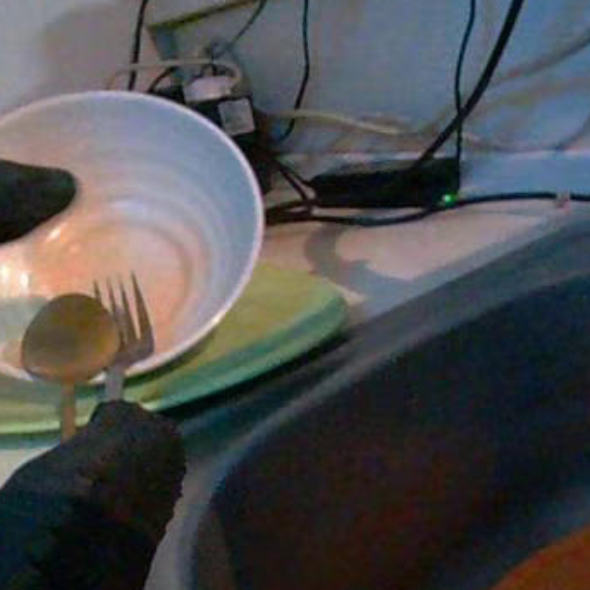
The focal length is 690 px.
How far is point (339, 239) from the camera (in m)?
0.525
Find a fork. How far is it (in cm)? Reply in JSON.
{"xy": [135, 327], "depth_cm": 32.7}
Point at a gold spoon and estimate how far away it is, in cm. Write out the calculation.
Position in the image: (71, 341)
Opposite edges: (22, 340), (93, 376)
Apparent span = √((93 − 22)² + (376 − 340)²) = 80 px
Physical span ≈ 3.5 cm
Distance = focal length × physical span ÷ apparent span = 690 × 3.5 ÷ 80 = 30.2 cm
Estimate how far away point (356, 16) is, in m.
0.600
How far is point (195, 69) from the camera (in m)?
0.789
